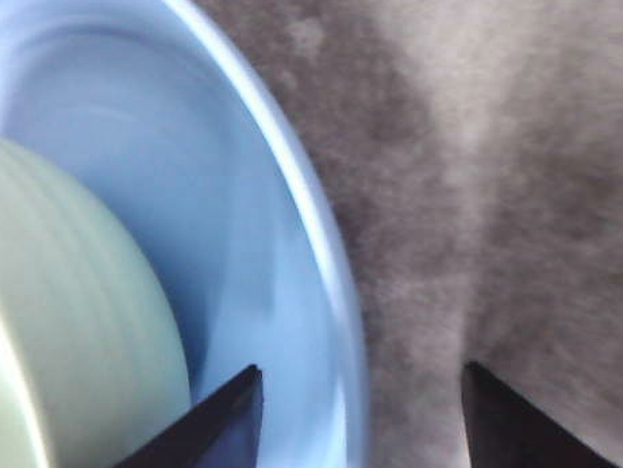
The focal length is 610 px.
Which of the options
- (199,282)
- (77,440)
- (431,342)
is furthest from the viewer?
(199,282)

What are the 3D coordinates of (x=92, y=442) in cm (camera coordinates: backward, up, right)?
(-10.6, -3.5, -3.7)

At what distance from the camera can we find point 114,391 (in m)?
0.113

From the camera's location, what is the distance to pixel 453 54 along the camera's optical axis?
11.4 centimetres

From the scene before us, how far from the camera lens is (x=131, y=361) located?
11.9 centimetres

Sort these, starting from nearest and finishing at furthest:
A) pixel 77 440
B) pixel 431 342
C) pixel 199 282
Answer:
pixel 77 440 < pixel 431 342 < pixel 199 282

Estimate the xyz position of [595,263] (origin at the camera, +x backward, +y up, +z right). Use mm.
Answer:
(-106, -5, 51)

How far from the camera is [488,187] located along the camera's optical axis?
115mm

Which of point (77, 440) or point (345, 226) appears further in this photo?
point (345, 226)

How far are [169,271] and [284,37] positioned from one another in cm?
6.4

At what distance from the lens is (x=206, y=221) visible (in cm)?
14.7

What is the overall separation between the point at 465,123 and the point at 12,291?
0.279ft

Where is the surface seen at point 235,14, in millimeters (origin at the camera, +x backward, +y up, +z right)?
(-140, 49, -17)

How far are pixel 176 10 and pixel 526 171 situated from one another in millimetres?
73

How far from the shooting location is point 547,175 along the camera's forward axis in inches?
4.25

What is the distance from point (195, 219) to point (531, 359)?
0.083 m

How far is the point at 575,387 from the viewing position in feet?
0.365

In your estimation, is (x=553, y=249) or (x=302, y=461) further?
(x=302, y=461)

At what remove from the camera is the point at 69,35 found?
0.160 m

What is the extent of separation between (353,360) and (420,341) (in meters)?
0.019

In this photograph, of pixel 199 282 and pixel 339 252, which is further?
pixel 199 282

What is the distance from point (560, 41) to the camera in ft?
0.339
